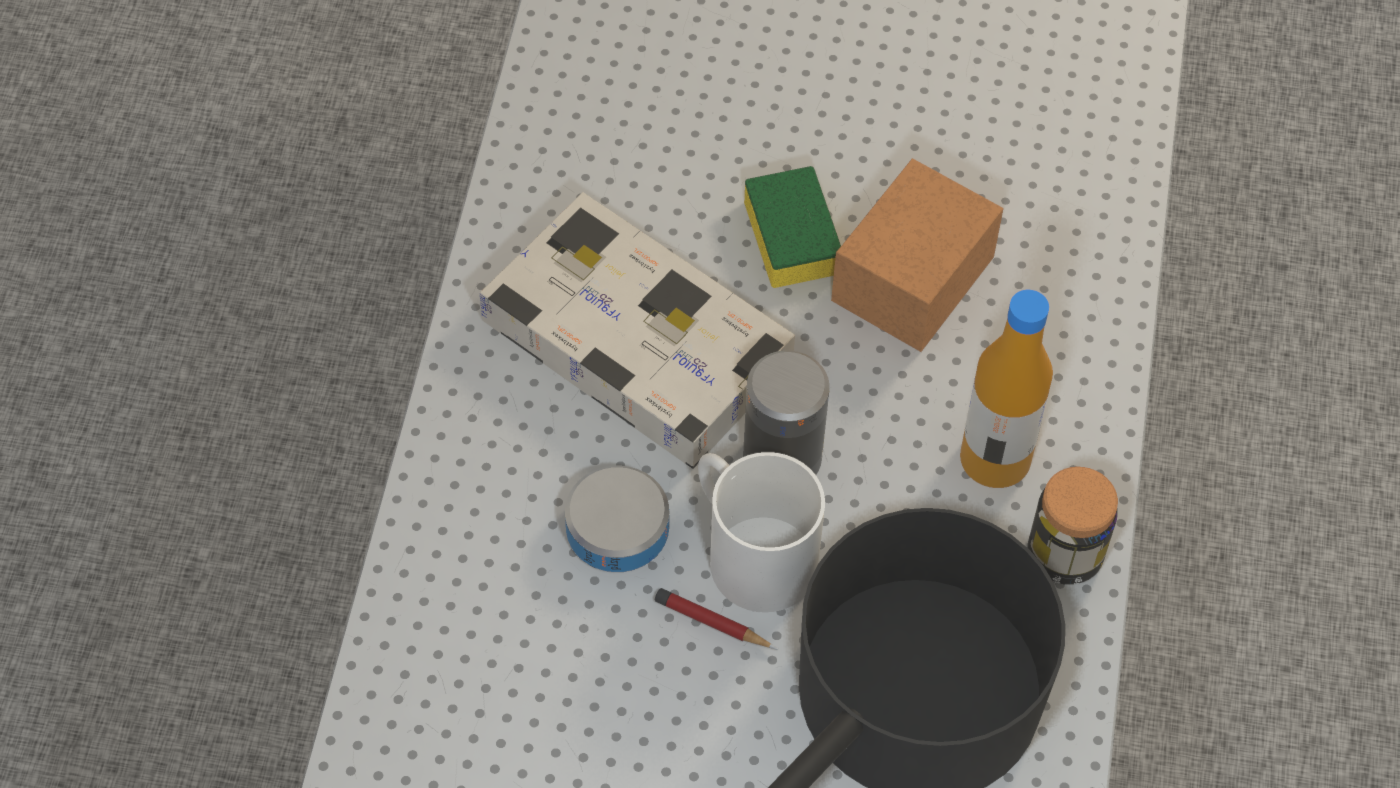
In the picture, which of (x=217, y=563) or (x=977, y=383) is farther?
(x=217, y=563)

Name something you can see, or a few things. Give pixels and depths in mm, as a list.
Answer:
- jar (1074,524): 2009 mm
- mug (763,517): 2112 mm

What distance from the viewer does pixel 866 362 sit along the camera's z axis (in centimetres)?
219.6

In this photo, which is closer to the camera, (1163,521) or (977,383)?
(977,383)

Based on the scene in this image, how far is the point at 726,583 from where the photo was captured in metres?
2.056

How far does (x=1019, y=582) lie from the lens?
201.2 centimetres

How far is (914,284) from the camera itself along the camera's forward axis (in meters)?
2.147

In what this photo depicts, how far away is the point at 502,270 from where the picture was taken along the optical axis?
218.8 cm

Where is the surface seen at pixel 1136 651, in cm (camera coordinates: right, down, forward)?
(48.8, 28.8, 286.5)

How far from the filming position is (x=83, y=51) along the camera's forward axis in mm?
3289

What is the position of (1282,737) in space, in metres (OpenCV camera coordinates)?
(0.640, 0.377, 2.813)

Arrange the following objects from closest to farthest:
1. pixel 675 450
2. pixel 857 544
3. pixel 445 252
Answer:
pixel 857 544 → pixel 675 450 → pixel 445 252

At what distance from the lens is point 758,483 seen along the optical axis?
6.764ft

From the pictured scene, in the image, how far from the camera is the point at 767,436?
205.6cm

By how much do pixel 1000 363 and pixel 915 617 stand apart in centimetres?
22.3

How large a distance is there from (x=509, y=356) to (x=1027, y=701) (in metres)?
0.531

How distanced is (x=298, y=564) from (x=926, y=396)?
0.995 meters

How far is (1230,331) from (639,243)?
1.125 meters
